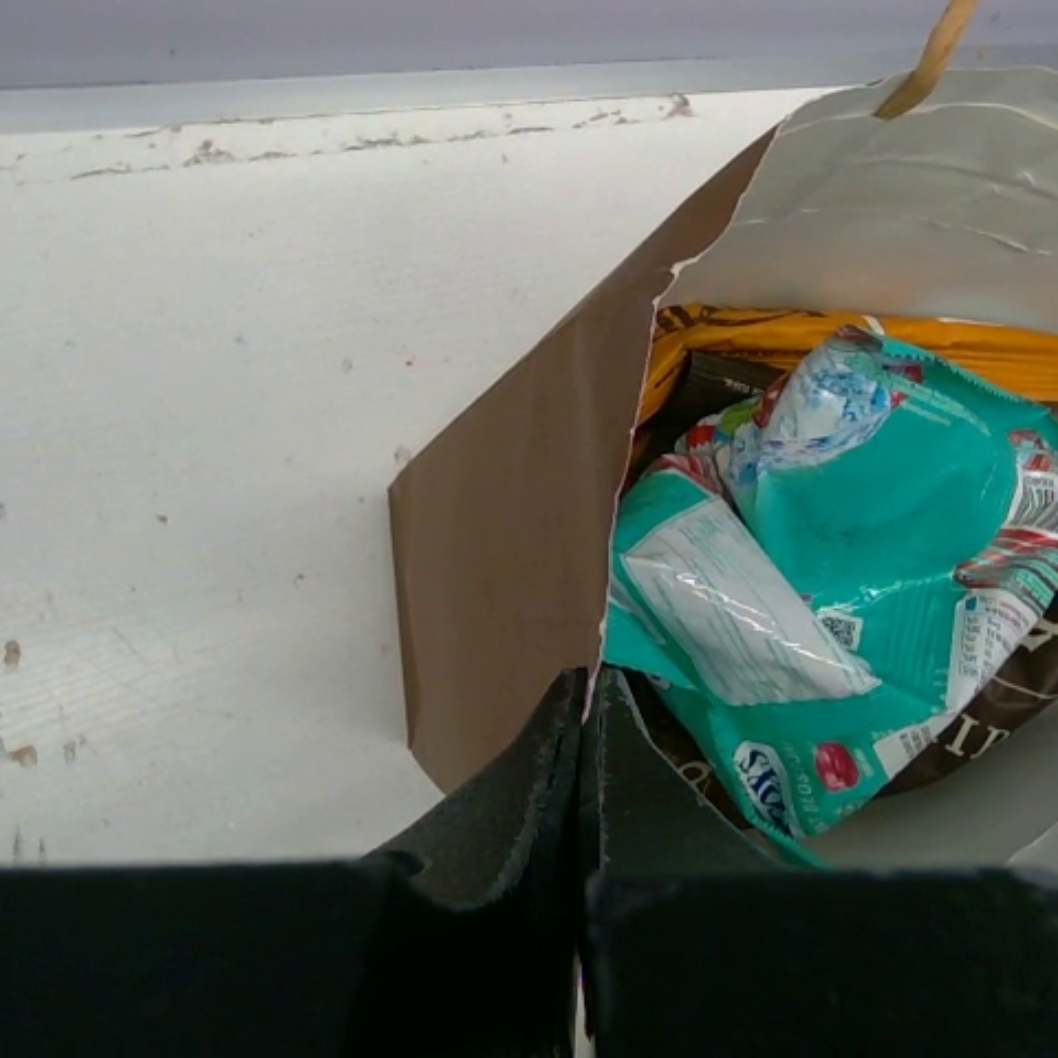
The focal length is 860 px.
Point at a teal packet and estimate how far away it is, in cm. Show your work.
Pixel: (893, 530)
Edges: (677, 713), (1011, 395)
Span in pixels = √((1011 - 677)² + (713 - 395)²) = 461 px
Real span ≈ 11.8 cm
Distance from the camera = focal length · real span / span in pixels = 860 · 11.8 / 461 = 22.0 cm
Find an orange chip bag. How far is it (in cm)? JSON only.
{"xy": [1023, 360], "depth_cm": 24.5}
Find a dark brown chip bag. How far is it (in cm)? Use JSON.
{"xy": [1048, 642], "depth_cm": 23.7}
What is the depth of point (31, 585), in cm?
32.1
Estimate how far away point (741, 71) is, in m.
0.467
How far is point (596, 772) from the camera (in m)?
0.104
